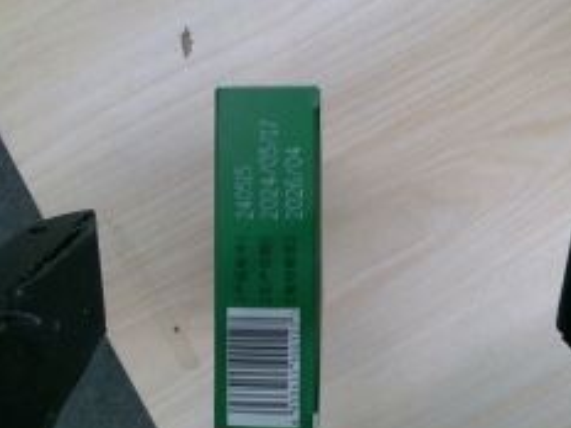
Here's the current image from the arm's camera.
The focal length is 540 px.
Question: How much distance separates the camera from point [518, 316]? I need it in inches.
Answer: 11.0

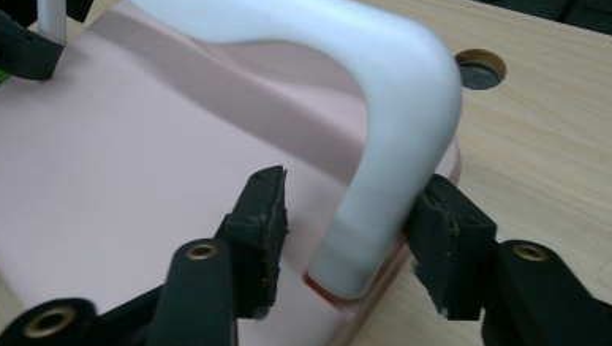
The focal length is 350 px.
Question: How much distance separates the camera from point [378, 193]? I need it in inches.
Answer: 3.3

